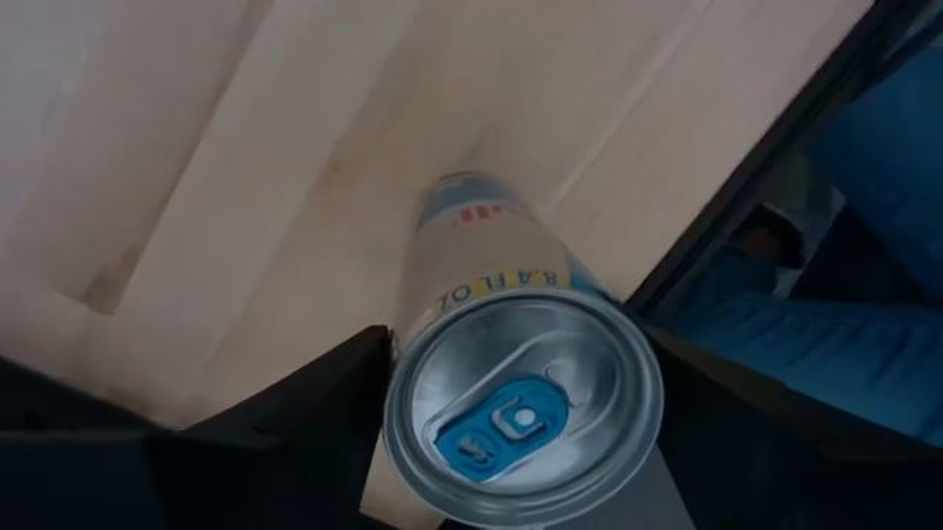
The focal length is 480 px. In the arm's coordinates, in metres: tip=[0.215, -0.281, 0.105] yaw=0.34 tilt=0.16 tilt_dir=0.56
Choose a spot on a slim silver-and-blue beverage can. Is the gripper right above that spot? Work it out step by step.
Slim silver-and-blue beverage can: at (507, 374)
Going straight down, the gripper lands at: (518, 352)
Gap right in the picture ≈ -0.007 m
Gap up in the picture ≈ 0.007 m (measured in the arm's xy plane; from this camera angle, the point appears below the landing spot)
Picture right, in the arm's axes = (cos(yaw), sin(yaw)) = (cos(0.34), sin(0.34)) = (0.943, 0.333)
Picture up, in the arm's axes = (-sin(yaw), cos(yaw)) = (-0.333, 0.943)
Move = gap right · picture right + gap up · picture up = -0.007 · (0.943, 0.333) + 0.007 · (-0.333, 0.943) = (-0.009, 0.004) m
Target = tip + move = (0.215, -0.281) + (-0.009, 0.004) = (0.206, -0.277) m
Length of the move = √((-0.009)² + 0.004²) = 0.010 m
Lined up (within 0.02 m)? 0.010 < 0.02, so yes
